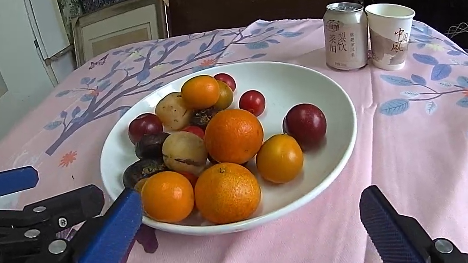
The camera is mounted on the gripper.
[request] To grasp the smaller orange at pixel (200, 92), what opening width is needed (cm)? Leave out the unit.
[reply] 4
[request] What's the distance between the paper cup at pixel (389, 22) and the smaller orange at pixel (200, 92) (cm)? Leave out the unit.
[reply] 25
[request] Distance of the white ceramic fruit plate at pixel (285, 85) relative to the drink can at pixel (344, 20) (cm)? Leave out the unit.
[reply] 12
